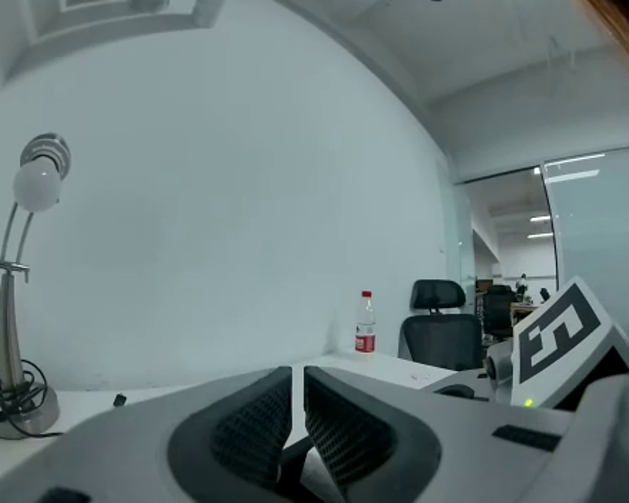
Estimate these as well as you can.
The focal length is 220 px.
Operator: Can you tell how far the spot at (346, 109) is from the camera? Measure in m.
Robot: 0.926 m
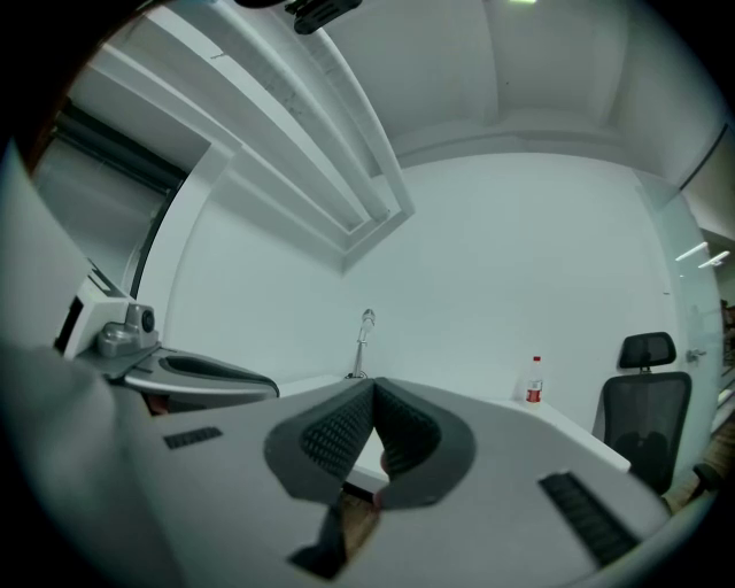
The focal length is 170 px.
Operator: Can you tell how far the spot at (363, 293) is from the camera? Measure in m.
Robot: 1.133 m
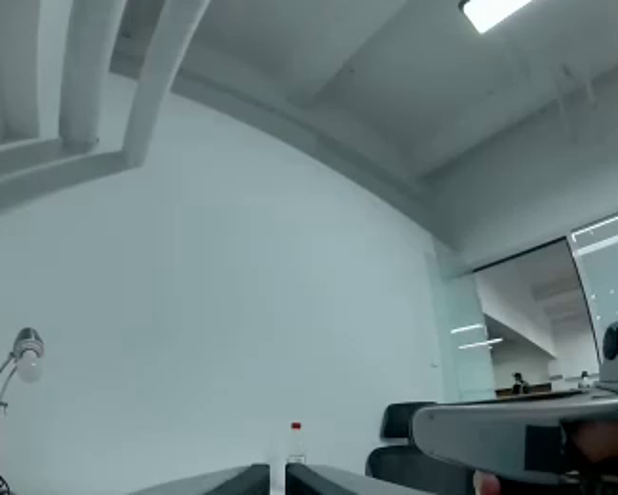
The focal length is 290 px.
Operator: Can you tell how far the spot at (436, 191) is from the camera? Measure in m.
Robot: 3.184 m
